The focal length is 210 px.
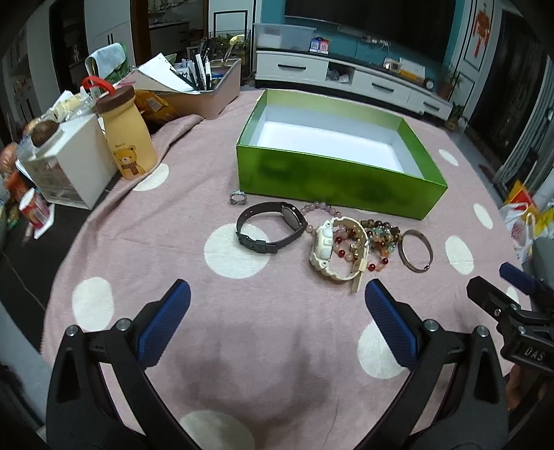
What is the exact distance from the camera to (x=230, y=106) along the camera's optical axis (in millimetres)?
433

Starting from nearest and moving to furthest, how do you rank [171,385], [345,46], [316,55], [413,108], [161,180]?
[171,385]
[161,180]
[316,55]
[345,46]
[413,108]

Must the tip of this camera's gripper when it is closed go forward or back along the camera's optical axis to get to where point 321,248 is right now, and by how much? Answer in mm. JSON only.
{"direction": "forward", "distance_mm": 62}

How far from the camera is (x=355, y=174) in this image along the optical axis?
22.6cm

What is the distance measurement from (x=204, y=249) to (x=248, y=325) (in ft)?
0.309

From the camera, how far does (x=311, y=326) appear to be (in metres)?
0.180

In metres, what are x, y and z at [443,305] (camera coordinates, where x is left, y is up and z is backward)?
(-0.211, -0.109, -0.191)

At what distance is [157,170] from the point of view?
0.290 metres

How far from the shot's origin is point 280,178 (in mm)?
247

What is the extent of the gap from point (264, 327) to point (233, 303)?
37 millimetres

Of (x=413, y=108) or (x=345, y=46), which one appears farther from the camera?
(x=413, y=108)

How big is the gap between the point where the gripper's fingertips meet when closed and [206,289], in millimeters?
100

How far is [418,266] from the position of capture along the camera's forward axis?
0.739 ft

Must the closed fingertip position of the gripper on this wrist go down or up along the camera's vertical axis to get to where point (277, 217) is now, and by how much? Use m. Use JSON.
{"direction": "up", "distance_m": 0.038}

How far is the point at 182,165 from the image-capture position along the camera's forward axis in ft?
0.981

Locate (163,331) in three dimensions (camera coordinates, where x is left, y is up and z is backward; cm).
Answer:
(4.9, -4.8, -7.3)

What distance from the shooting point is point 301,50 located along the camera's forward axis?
52.77 inches

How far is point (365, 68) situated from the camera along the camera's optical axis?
136.2 centimetres

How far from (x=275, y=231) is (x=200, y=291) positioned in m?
0.108

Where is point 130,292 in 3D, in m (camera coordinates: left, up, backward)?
(0.158, -0.078, -0.179)

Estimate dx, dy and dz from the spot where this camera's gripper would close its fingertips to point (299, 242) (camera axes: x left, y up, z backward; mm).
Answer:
(-25, 10, -106)

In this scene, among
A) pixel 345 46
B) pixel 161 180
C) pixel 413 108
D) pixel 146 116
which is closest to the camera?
pixel 161 180

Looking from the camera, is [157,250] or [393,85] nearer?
[157,250]

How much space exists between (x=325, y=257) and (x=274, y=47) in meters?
1.831

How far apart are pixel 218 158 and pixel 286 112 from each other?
0.165 metres

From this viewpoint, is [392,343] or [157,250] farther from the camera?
[157,250]

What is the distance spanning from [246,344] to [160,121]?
1.393 ft
